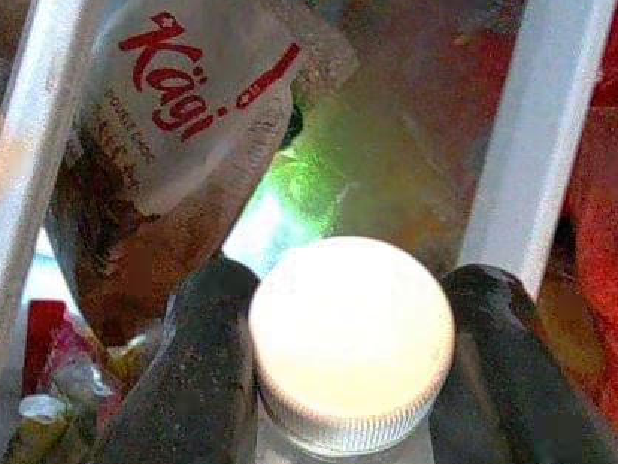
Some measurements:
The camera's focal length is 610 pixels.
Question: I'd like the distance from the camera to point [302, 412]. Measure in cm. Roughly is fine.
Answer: 8 cm

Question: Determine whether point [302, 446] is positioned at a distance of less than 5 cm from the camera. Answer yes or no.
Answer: No

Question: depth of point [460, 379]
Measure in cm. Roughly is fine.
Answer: 8 cm

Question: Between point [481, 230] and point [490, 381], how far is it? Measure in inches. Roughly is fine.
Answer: 7 in

